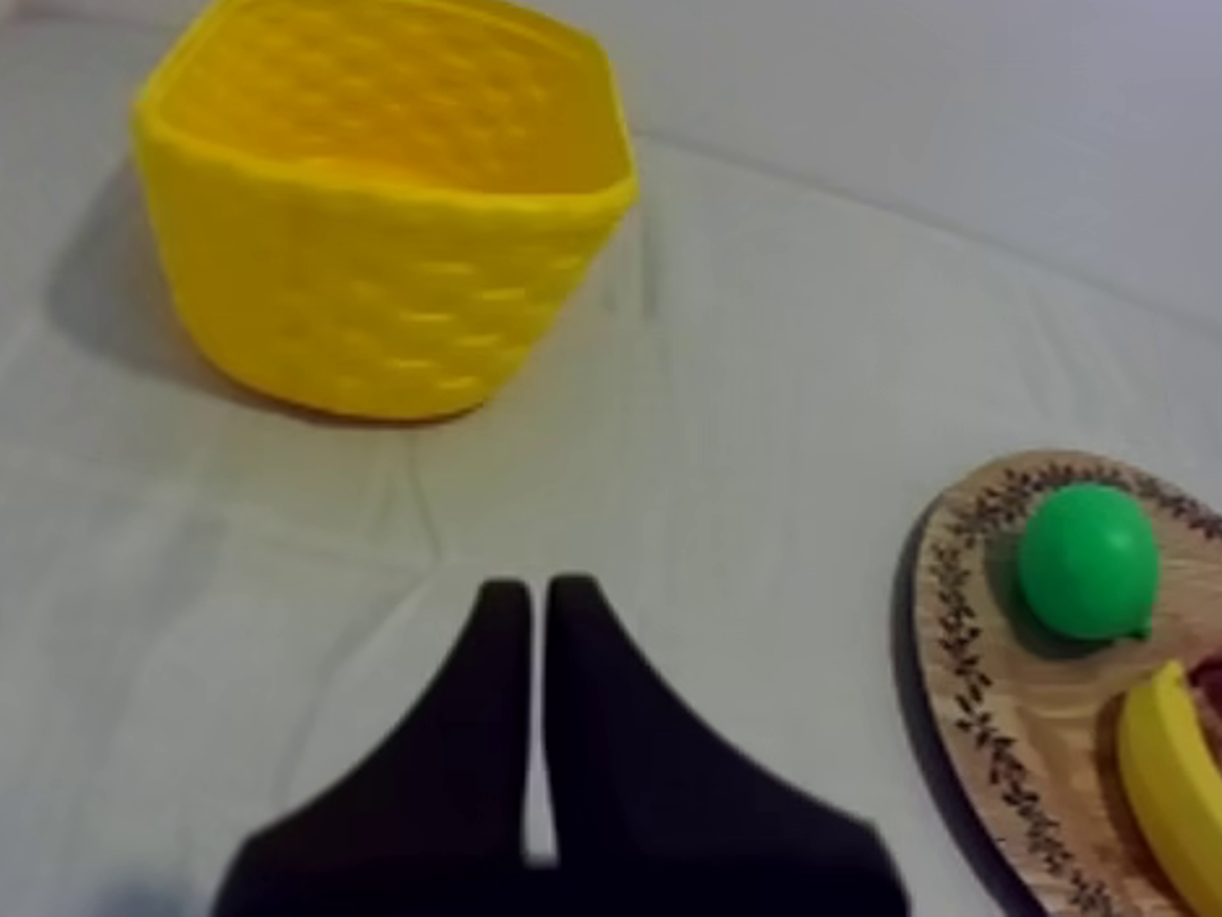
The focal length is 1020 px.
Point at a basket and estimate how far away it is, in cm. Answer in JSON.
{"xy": [377, 194], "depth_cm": 32.1}
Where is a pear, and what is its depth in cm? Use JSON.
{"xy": [1087, 563], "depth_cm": 37.3}
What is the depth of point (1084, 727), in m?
0.367
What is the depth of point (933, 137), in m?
0.658
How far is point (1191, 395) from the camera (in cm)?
61.9
